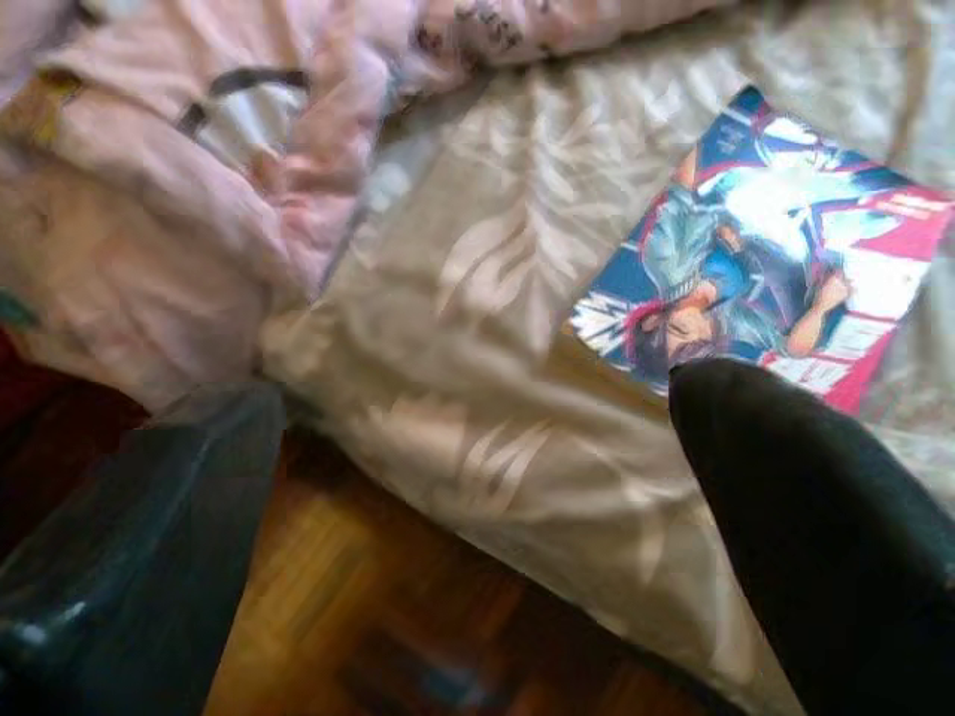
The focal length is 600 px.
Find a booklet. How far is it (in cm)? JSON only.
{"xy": [776, 254], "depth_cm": 30.2}
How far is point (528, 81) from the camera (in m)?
0.353
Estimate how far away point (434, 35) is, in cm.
34.0
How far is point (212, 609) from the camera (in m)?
0.073
